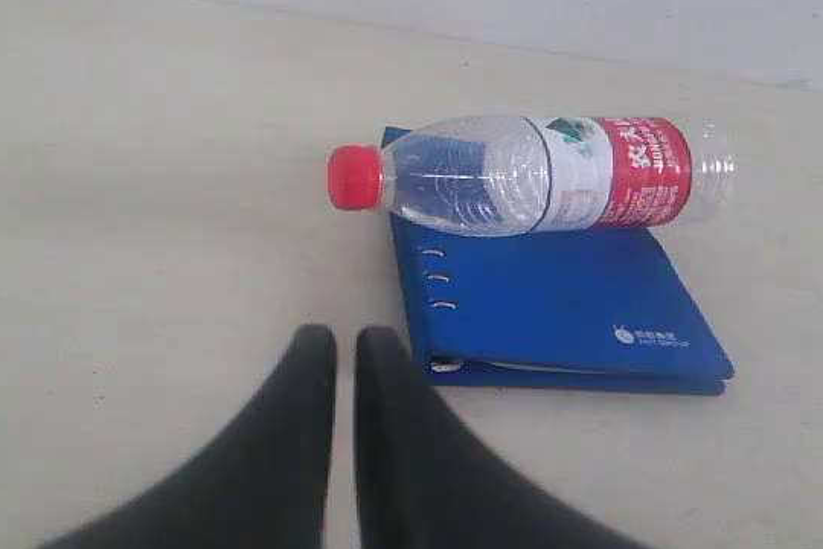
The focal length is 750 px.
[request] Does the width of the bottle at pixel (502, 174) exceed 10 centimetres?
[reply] no
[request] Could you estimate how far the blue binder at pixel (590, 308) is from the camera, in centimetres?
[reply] about 37.4 centimetres
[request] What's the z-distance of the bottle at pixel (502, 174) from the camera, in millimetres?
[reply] about 326 millimetres
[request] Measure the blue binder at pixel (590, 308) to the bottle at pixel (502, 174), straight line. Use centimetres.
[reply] about 9.6 centimetres
